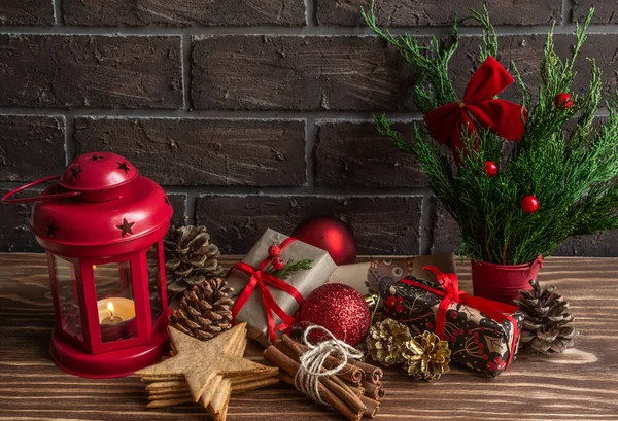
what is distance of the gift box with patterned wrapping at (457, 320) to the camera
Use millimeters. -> 937
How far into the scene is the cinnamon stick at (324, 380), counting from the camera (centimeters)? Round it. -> 91
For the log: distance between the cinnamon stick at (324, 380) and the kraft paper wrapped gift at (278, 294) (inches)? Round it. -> 5
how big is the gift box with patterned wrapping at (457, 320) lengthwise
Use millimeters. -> 129
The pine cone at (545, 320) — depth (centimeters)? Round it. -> 97
